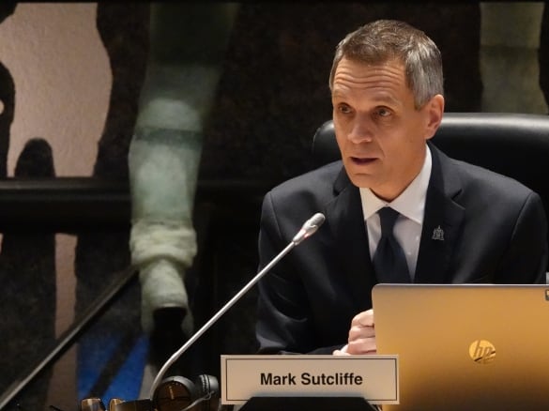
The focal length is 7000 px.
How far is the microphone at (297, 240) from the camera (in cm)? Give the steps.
Opposite edges: (321, 214), (150, 389)
Physical span parallel to the image plane ≈ 36.7 cm
Span in pixels = √((321 - 150)² + (389 - 214)²) = 245 px
Depth = focal length × physical span / span in pixels = 7000 × 36.7 / 245 = 1048.6 cm
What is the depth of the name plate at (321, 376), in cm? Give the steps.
Opposite edges: (220, 379), (398, 379)
Physical span parallel to the image plane ≈ 26.0 cm
Span in pixels = 398 - 220 = 178 px
Depth = focal length × physical span / span in pixels = 7000 × 26.0 / 178 = 1022.5 cm
